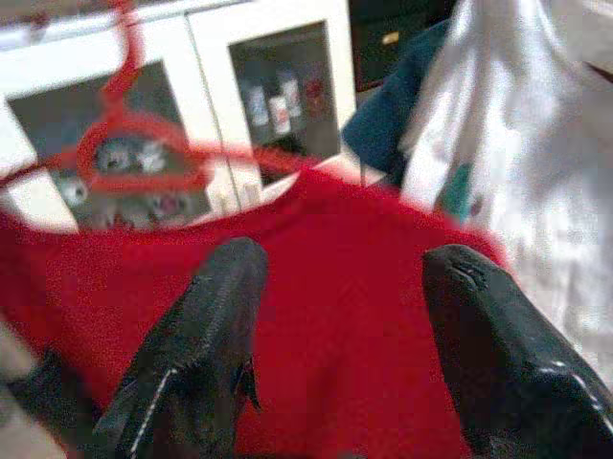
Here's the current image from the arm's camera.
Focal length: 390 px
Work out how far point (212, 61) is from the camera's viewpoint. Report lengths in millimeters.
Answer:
705 mm
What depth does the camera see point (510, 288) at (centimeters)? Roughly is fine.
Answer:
7 cm
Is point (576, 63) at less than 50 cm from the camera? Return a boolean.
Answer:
True
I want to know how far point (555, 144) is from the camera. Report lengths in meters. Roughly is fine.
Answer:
0.32 m
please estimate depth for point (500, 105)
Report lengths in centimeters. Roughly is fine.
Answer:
33 cm
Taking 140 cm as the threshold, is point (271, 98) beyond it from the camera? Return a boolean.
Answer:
False
